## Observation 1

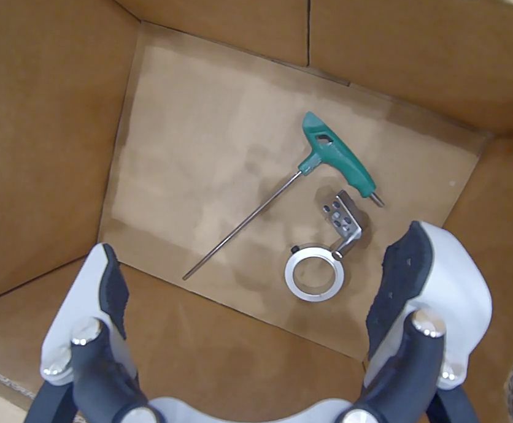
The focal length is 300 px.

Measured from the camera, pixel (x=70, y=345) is 7.7 cm away.
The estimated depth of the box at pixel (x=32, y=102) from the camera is 17.5 cm.
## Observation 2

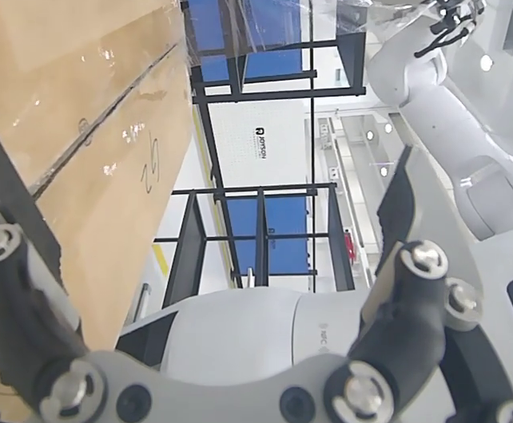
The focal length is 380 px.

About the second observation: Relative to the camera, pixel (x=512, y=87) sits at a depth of 483.4 cm.
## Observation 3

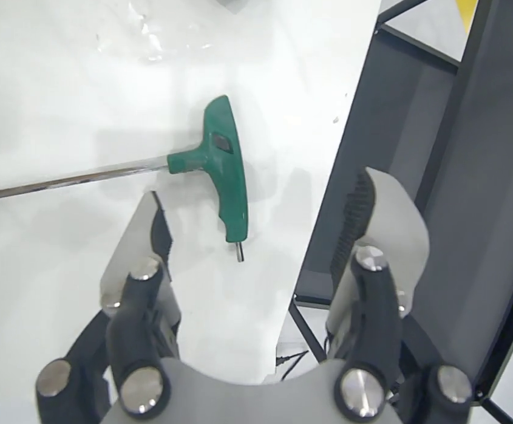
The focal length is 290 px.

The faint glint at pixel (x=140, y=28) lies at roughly 12.6 cm from the camera.
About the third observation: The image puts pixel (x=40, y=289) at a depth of 15.5 cm.
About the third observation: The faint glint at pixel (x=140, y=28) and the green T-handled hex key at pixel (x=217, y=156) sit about 6.9 cm from each other.
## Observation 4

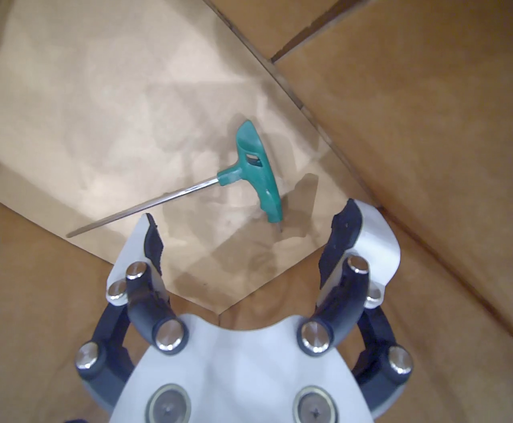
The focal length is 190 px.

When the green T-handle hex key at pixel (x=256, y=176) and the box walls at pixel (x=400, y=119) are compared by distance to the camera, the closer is the box walls.
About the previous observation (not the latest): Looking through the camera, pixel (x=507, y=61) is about 42.2 cm away.
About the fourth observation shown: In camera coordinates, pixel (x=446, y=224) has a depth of 6.7 cm.
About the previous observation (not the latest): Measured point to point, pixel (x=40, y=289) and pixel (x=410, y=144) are 92.4 cm apart.
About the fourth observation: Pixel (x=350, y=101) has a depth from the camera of 6.2 cm.
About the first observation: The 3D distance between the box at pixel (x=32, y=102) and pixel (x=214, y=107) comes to 12.2 cm.
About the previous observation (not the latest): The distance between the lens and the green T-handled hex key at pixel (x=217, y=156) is 14.3 cm.
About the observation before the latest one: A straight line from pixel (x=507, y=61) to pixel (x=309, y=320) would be 85.2 cm long.
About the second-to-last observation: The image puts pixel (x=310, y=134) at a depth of 16.4 cm.
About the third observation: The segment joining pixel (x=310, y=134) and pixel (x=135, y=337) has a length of 13.3 cm.
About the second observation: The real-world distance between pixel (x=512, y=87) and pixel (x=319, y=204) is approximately 321.9 cm.
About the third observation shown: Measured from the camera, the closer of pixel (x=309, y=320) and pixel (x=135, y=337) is pixel (x=135, y=337).
